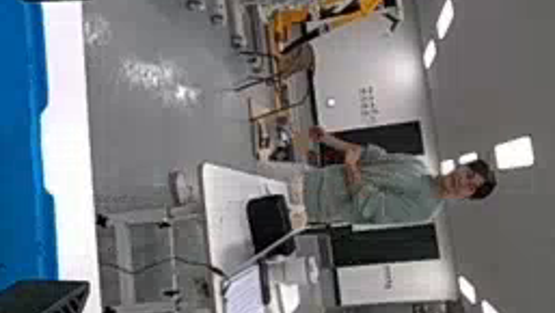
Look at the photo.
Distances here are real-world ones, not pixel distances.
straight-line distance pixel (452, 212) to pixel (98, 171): 8152 millimeters
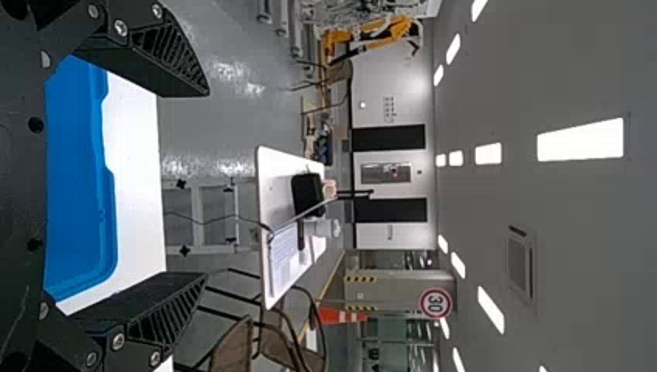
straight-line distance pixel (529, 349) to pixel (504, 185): 2027 millimeters
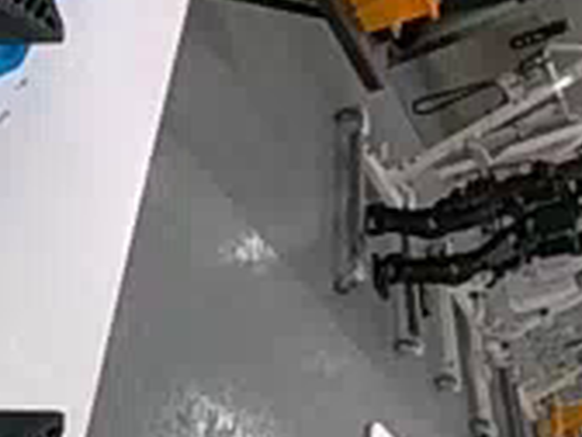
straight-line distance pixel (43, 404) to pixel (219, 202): 1981 millimeters
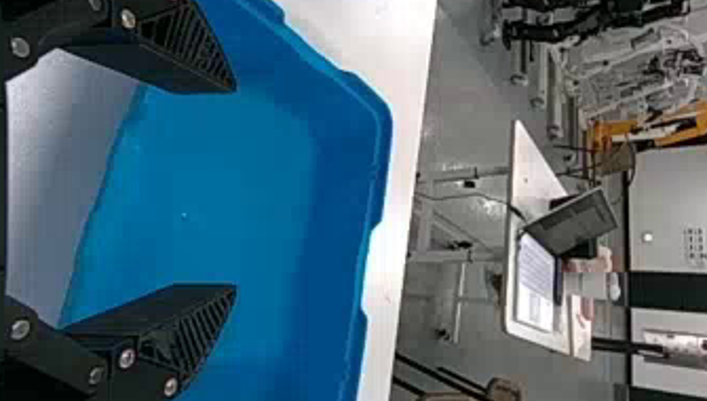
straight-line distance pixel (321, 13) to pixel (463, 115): 2334 millimeters
